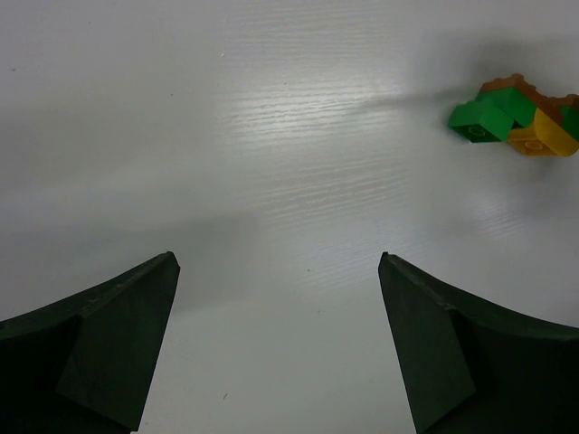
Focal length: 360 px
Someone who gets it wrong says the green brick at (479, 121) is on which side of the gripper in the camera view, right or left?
left
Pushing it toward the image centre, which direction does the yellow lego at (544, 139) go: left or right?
left
